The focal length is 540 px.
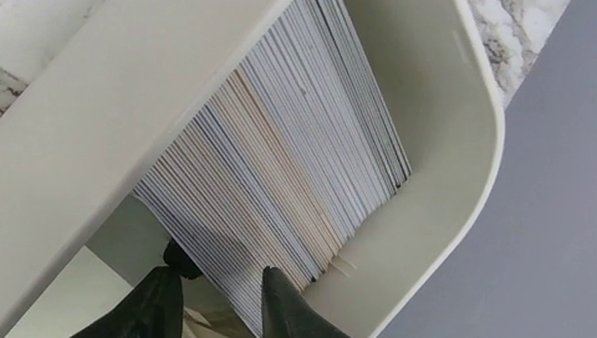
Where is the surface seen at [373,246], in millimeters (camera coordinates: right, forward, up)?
(24, 175, -25)

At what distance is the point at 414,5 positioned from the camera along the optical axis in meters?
0.15

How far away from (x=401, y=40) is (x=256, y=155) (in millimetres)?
53

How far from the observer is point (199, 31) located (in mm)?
109

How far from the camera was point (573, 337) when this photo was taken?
0.28m

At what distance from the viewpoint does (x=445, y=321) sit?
327 millimetres

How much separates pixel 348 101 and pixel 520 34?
17.1 centimetres

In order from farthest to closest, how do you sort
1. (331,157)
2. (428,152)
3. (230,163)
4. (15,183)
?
(428,152) → (331,157) → (230,163) → (15,183)

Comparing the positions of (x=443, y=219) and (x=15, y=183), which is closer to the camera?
(x=15, y=183)

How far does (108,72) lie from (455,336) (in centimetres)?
26.8

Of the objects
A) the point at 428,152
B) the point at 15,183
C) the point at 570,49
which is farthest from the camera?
the point at 570,49

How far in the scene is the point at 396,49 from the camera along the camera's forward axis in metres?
0.16

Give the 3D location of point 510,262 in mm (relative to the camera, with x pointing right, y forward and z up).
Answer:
(118, 314, -53)

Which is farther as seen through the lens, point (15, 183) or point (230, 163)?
point (230, 163)

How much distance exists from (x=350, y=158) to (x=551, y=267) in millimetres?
190

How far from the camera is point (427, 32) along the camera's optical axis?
0.15m

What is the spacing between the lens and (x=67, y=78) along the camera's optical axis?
0.13 metres

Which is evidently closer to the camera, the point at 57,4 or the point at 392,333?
the point at 57,4

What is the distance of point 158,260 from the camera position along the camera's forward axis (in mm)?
190

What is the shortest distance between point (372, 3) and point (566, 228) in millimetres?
212

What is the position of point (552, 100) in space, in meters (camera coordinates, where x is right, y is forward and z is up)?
(0.142, 0.324, 0.038)

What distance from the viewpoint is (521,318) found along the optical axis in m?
0.30

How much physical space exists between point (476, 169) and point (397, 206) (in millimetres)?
26
